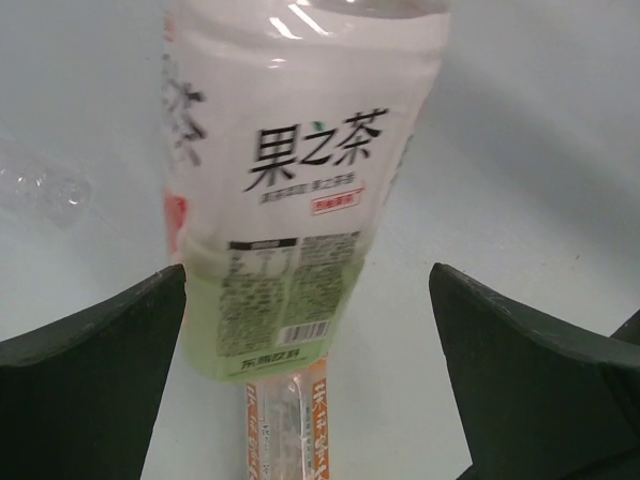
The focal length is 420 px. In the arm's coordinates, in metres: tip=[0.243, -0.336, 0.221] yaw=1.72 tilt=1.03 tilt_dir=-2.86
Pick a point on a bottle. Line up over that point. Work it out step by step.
Bottle: pixel (300, 68)
Where the gripper would land: (362, 281)
Error right in the picture ≈ 0.007 m (measured parallel to the ground, though from here the point appears left of the landing spot)
Error up in the picture ≈ 0.060 m
Picture right, in the arm's axes = (cos(yaw), sin(yaw)) = (cos(1.72), sin(1.72)) = (-0.149, 0.989)
Picture up, in the arm's axes = (-sin(yaw), cos(yaw)) = (-0.989, -0.149)
Move = error right · picture right + error up · picture up = 0.007 · (-0.149, 0.989) + 0.060 · (-0.989, -0.149) = (-0.060, -0.002) m
Goal = tip + move = (0.243, -0.336) + (-0.060, -0.002) = (0.183, -0.338) m
Length of the move = √((-0.060)² + (-0.002)²) = 0.060 m
Lined up before the move (within 0.02 m)? 0.060 ≥ 0.02, so no
